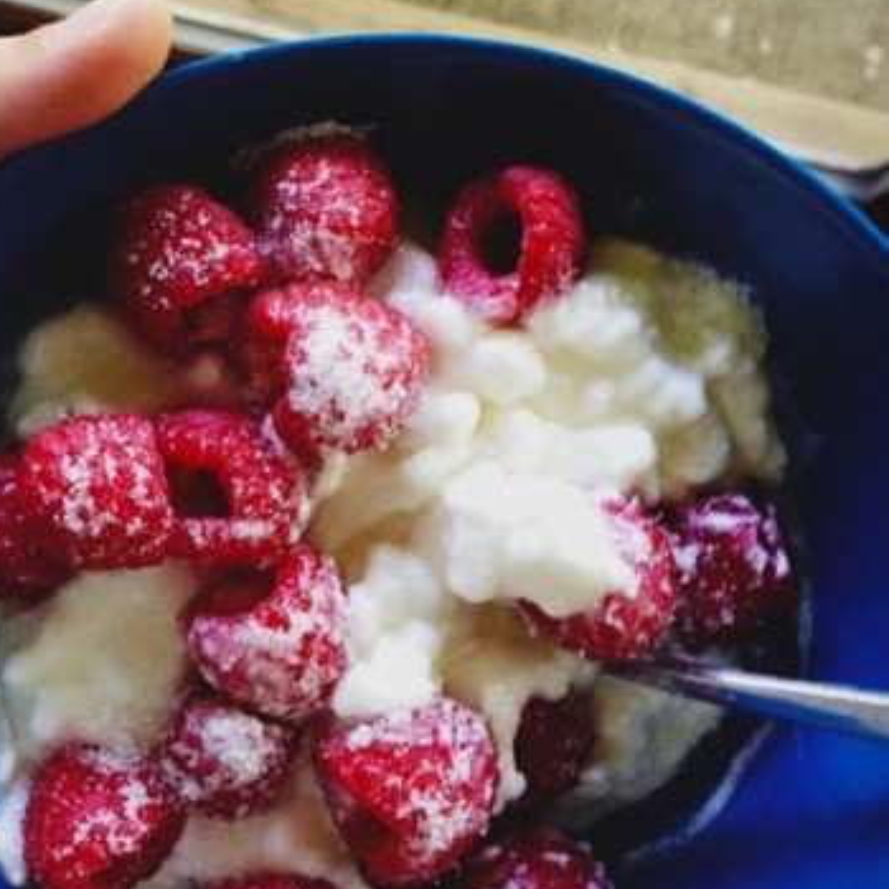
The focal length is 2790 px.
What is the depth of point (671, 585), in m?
0.33
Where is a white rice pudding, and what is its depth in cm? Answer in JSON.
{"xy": [410, 544], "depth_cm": 33.5}
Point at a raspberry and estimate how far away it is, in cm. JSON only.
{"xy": [410, 788], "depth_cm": 32.0}
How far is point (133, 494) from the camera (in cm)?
31.3
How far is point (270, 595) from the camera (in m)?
0.32
